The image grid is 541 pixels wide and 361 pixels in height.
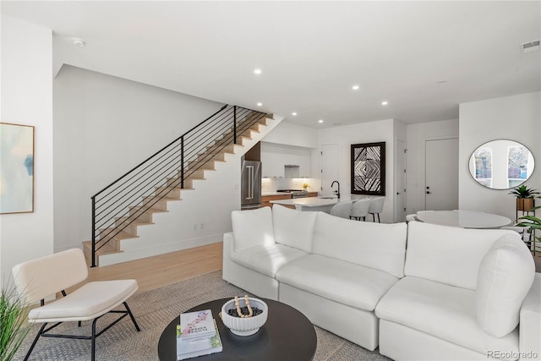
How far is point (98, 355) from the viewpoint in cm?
199

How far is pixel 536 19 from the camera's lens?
2.55 meters

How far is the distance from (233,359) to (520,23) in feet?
12.5

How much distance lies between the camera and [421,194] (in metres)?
7.29

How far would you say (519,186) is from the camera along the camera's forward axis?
4.88 meters

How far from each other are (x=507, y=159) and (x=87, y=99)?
7.61m

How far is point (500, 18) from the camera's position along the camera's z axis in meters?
2.52

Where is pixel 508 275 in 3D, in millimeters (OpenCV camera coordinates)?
(1297, 516, 1458)

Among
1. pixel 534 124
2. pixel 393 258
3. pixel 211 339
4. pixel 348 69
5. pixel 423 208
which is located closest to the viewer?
pixel 211 339

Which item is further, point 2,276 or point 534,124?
point 534,124

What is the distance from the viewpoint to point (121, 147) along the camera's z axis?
16.6 ft

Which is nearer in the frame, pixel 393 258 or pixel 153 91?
pixel 393 258

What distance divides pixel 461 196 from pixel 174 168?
6.04 meters

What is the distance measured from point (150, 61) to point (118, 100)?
1964mm

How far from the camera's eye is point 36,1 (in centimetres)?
233

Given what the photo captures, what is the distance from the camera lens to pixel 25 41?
8.71ft

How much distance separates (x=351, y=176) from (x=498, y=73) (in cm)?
412

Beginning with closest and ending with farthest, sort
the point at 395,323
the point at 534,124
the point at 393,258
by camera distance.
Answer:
the point at 395,323, the point at 393,258, the point at 534,124

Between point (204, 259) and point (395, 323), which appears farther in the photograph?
point (204, 259)

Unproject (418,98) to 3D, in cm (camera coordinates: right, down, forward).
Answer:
(279, -155, 505)

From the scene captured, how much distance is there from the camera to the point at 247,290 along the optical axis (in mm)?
3004

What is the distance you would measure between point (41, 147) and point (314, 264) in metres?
3.02

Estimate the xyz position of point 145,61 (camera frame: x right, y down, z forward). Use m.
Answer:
(-1.63, -1.56, 3.49)
